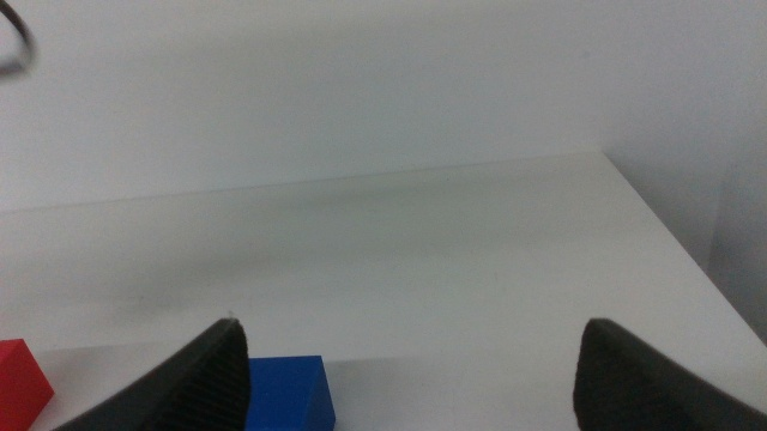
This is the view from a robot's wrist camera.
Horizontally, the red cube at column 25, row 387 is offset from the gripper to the left.
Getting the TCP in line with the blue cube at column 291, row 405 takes 0.052 m to the left and 0.113 m down.
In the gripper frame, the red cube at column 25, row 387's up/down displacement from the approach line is 0.156 m down.
